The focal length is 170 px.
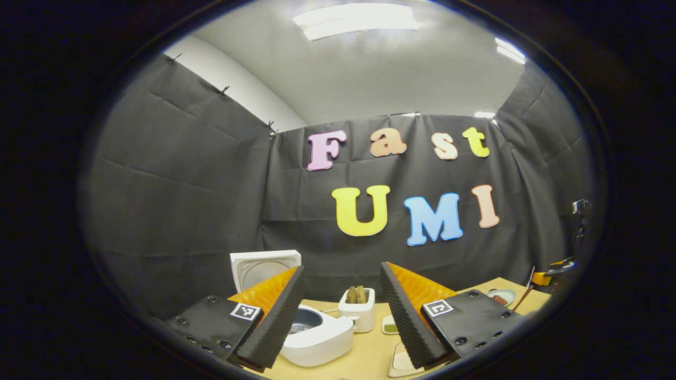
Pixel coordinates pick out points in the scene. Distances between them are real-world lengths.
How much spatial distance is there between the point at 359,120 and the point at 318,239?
3.497 feet

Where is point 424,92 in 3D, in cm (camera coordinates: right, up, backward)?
(138.6, 188.5, -204.3)

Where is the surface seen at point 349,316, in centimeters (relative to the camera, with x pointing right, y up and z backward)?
(3.2, -51.7, -46.0)

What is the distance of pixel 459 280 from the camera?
0.726m

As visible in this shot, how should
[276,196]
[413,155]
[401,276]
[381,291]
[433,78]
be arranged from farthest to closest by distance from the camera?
1. [433,78]
2. [276,196]
3. [413,155]
4. [381,291]
5. [401,276]

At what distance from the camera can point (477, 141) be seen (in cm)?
91.5

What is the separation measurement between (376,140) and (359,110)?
7.054ft

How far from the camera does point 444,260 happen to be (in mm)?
795

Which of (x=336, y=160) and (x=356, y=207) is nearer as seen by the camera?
(x=356, y=207)

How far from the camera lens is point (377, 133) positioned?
3.735ft

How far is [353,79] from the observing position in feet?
6.822

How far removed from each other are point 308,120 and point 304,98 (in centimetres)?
70.5

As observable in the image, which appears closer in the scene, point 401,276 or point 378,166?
point 401,276

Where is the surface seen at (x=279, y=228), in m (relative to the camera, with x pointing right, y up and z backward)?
(-0.411, -0.273, -1.048)

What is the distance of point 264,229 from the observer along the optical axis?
3.513ft

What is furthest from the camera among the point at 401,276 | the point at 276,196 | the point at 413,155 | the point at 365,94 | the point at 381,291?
the point at 365,94

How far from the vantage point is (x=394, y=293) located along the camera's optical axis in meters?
0.097

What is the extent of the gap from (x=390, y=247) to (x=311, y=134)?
1114mm

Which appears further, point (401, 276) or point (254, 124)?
point (254, 124)

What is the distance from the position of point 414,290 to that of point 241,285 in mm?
549

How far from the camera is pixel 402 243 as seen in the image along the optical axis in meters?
0.881

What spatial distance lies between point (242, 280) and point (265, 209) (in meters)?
0.774

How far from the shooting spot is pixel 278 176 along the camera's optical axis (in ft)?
3.969
